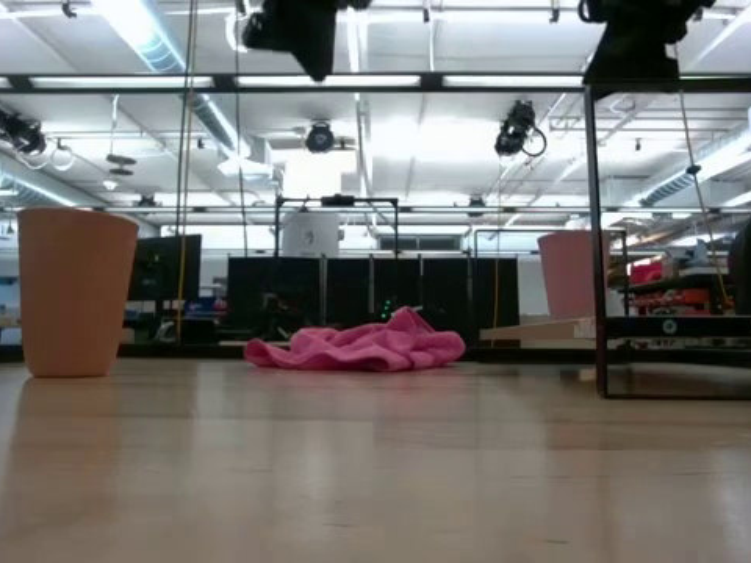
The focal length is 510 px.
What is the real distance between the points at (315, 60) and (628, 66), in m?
0.33
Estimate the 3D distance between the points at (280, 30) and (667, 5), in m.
0.35
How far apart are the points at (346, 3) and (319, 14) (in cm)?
10.4
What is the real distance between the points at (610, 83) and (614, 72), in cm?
1.5
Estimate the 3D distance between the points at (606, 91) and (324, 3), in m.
0.30
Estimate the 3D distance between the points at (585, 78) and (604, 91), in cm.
3.1
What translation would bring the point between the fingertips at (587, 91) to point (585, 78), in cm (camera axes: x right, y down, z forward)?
-0.7, -0.8, -1.3
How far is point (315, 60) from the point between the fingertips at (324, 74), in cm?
1.7
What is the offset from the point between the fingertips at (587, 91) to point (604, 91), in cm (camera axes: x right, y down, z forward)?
1.9, -0.1, 0.3
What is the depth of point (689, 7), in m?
0.49
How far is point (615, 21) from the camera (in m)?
0.50
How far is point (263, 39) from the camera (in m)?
0.51
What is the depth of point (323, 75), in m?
0.44
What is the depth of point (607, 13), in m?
0.50
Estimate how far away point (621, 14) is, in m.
0.49
